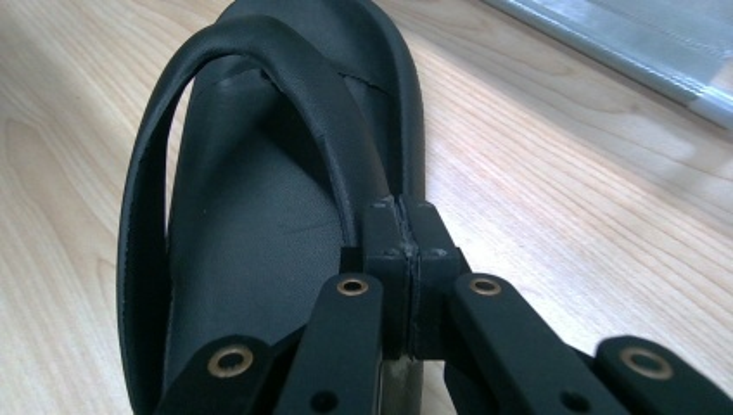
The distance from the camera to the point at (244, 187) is 166 mm.
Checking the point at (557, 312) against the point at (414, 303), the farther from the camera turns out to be the point at (557, 312).
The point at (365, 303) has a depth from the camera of 67 mm.
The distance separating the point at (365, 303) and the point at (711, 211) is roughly 158 mm.
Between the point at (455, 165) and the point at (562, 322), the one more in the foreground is the point at (562, 322).
